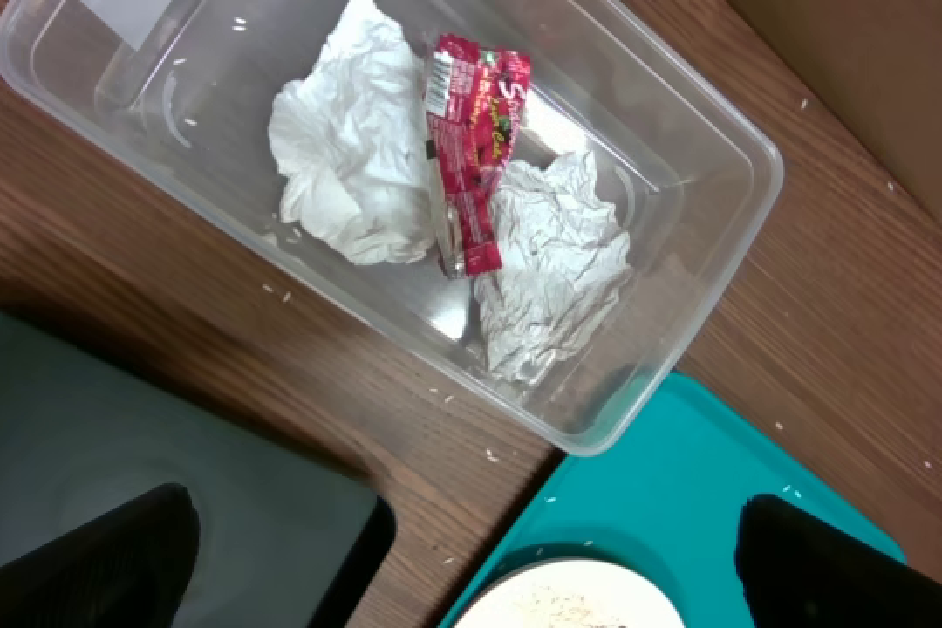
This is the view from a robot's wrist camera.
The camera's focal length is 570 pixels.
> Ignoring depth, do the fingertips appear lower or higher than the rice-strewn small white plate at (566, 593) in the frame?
In the frame, the fingertips appear higher than the rice-strewn small white plate at (566, 593).
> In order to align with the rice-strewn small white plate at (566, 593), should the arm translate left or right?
Pretty sure it's right.
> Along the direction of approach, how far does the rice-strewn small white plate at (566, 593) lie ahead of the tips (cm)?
19.5 centimeters more.
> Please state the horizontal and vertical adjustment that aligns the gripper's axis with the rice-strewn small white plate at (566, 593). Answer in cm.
You'd move 6.7 centimeters right and 27.2 centimeters down.
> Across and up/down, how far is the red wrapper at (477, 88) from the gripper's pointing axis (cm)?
Go 0.4 centimeters right and 4.7 centimeters up.
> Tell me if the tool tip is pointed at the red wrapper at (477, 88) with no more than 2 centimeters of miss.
No.
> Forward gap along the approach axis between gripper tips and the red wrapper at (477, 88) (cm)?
Approximately 27.8 centimeters.
